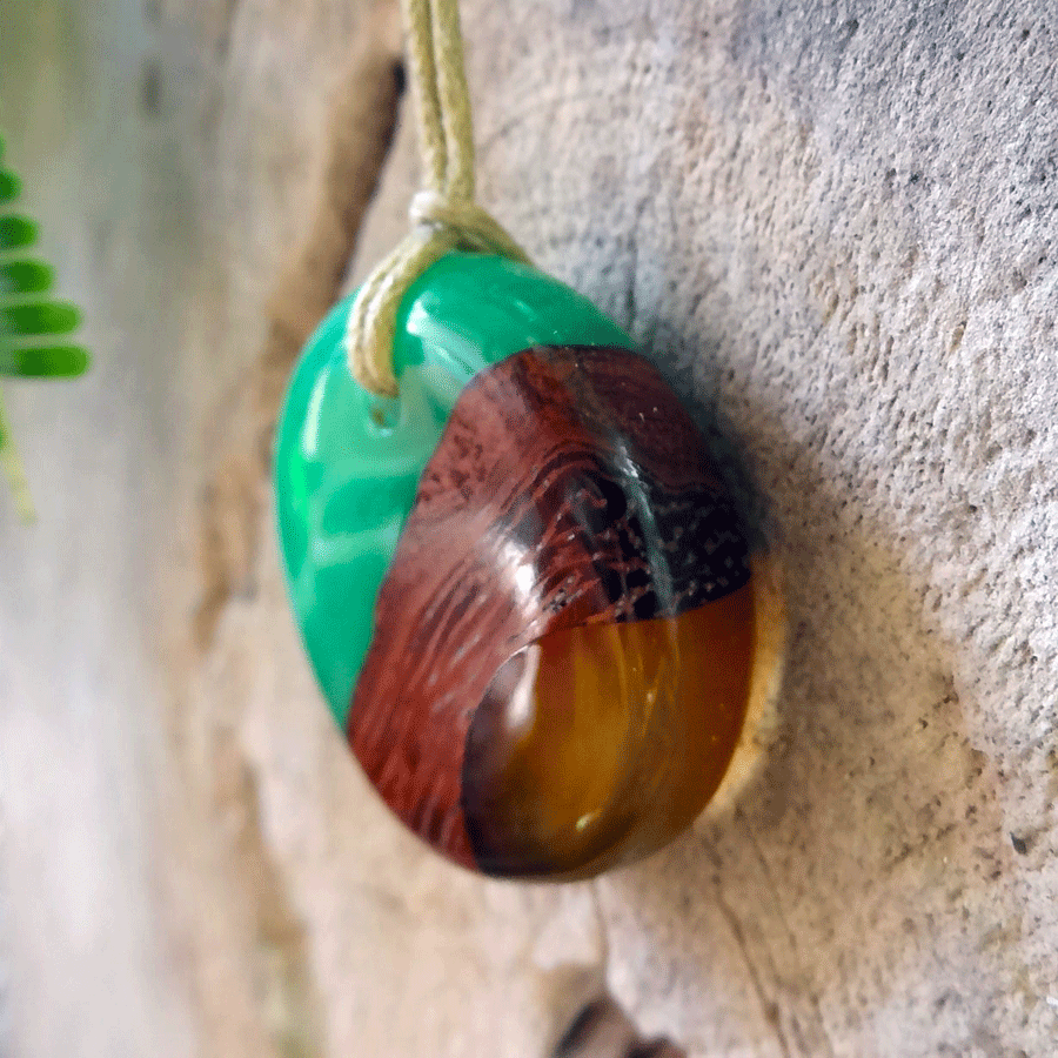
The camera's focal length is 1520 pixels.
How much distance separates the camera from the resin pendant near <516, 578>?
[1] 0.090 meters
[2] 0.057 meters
1
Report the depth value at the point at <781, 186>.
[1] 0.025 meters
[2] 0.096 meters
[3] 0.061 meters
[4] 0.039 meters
2
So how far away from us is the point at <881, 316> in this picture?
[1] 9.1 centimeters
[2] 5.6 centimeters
1
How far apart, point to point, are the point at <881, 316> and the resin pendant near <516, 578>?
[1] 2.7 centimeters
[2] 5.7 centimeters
1
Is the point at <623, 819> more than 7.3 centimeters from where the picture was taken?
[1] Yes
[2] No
1
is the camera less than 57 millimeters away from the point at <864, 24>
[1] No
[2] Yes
1
